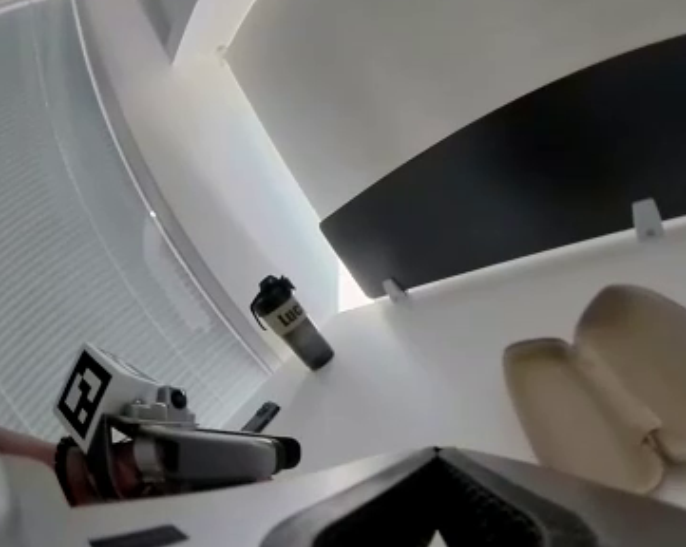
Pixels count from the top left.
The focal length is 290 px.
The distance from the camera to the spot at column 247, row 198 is 92 cm.
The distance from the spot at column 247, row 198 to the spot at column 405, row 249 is 57 cm.
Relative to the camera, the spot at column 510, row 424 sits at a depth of 20 cm.
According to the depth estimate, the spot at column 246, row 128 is 96 cm from the camera.
